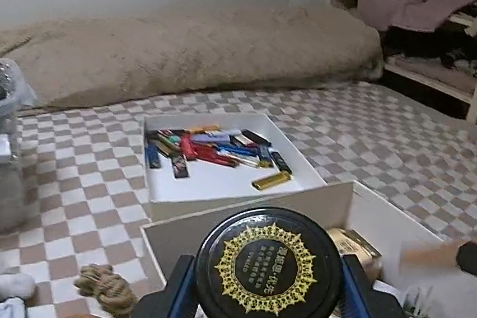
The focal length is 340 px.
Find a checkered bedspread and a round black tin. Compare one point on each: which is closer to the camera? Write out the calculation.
Checkered bedspread: at (363, 132), depth ≈ 86.3 cm
Round black tin: at (269, 271), depth ≈ 10.1 cm
Compare the depths: 10.1 < 86.3
Closer: round black tin
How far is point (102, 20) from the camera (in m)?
0.879
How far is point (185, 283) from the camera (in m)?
0.097
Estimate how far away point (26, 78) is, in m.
0.700
